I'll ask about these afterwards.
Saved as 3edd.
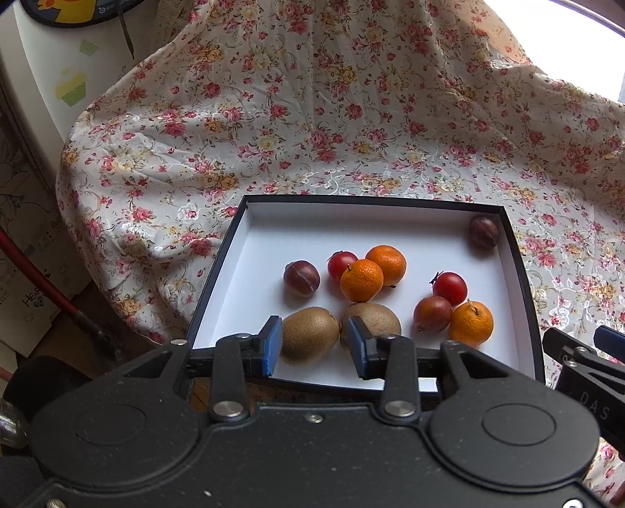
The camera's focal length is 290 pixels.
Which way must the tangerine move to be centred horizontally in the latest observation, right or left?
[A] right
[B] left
B

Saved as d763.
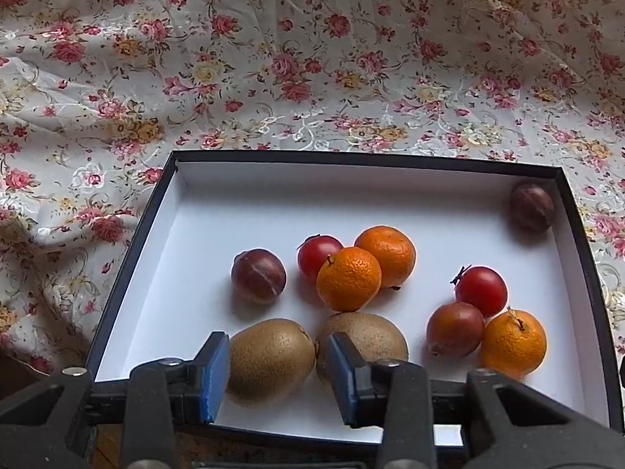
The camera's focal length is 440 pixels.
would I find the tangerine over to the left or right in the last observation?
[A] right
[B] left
A

